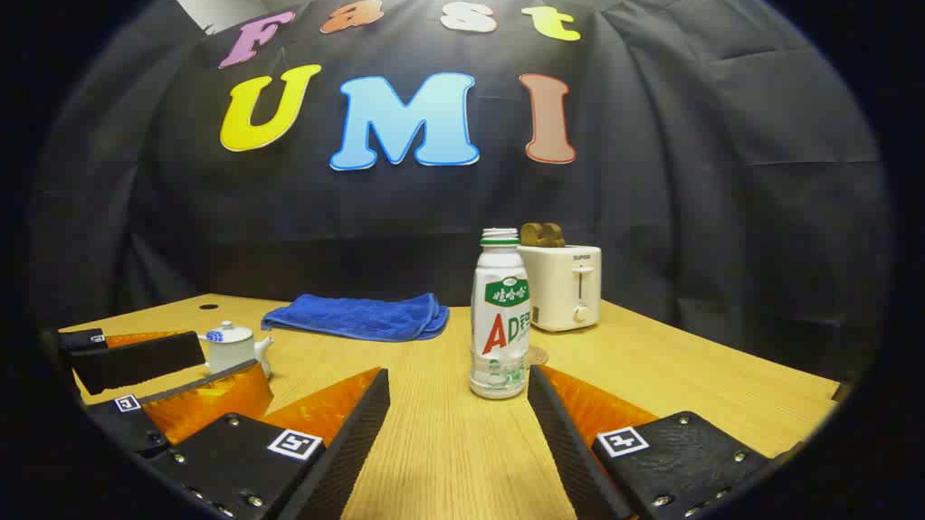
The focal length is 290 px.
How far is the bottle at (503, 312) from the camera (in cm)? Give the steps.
True size ≈ 5.7 cm
Edges: (471, 312), (529, 313)
Size in the image = √((529 - 471)² + (313 - 312)²) = 58 px
Depth = focal length · true size / size in the image = 290 · 5.7 / 58 = 28.5 cm
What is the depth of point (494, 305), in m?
0.265
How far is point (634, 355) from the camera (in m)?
0.337
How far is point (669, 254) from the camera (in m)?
0.614
